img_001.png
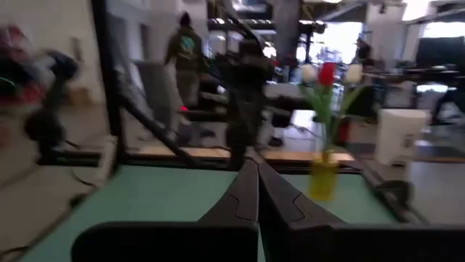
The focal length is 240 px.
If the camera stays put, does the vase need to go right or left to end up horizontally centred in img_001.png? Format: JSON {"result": "left"}
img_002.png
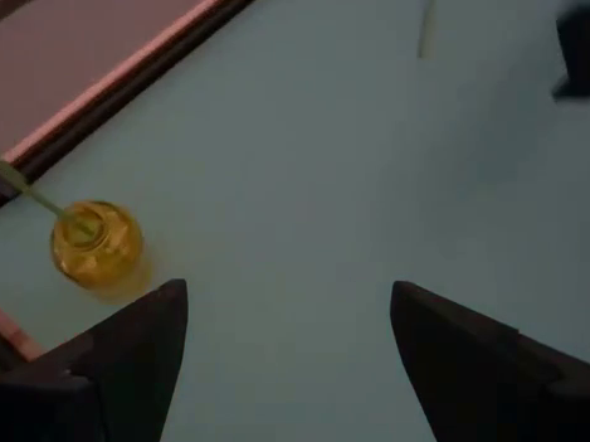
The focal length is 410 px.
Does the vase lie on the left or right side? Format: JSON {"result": "left"}
